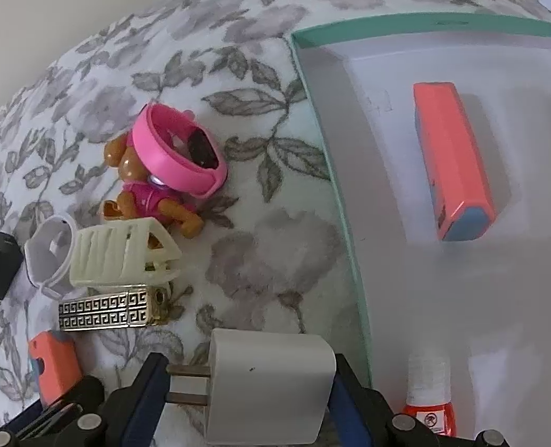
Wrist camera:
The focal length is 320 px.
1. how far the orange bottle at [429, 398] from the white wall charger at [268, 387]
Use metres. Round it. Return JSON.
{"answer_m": 0.06}
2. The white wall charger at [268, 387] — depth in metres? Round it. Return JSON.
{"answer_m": 0.10}
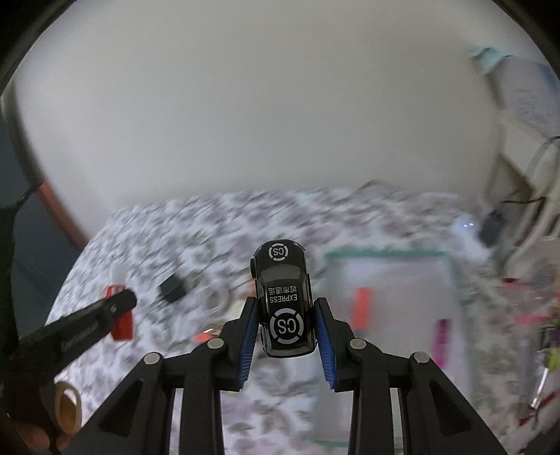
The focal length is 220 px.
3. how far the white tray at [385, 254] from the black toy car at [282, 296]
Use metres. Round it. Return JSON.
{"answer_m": 0.29}
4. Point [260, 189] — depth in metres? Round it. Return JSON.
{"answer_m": 0.58}
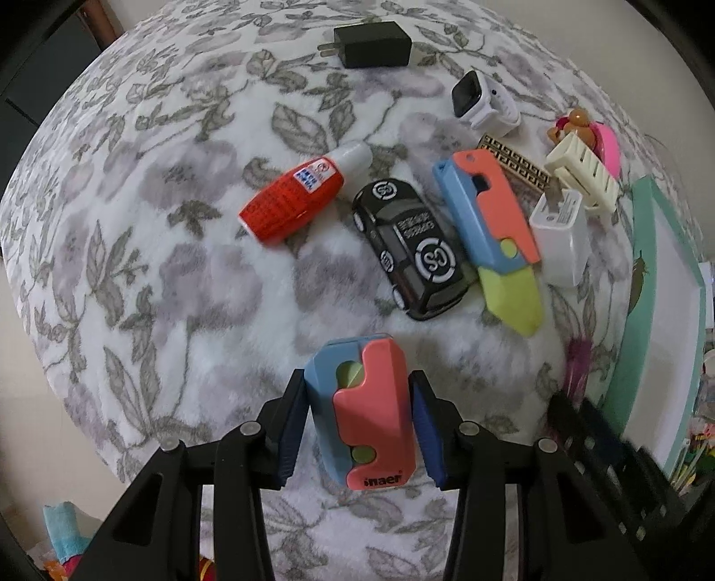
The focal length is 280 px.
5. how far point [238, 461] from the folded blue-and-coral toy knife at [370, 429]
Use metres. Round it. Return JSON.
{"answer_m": 0.06}
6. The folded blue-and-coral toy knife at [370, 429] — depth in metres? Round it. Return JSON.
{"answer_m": 0.11}
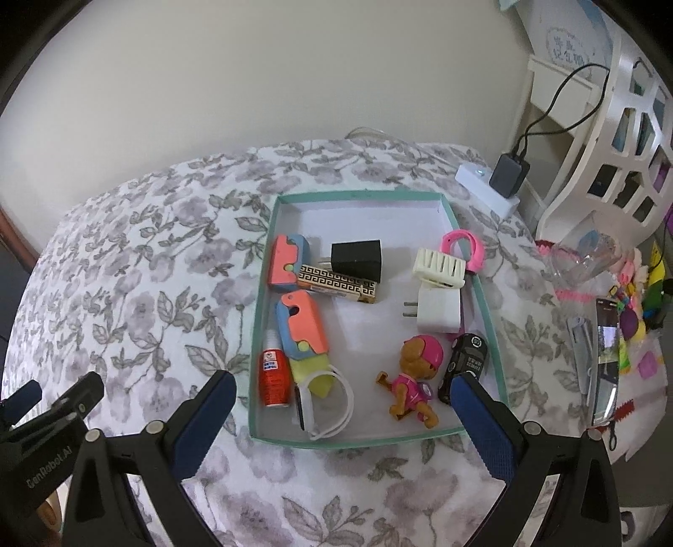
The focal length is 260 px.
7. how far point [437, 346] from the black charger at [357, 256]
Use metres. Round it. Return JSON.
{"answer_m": 0.11}
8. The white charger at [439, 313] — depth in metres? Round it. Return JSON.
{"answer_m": 0.23}
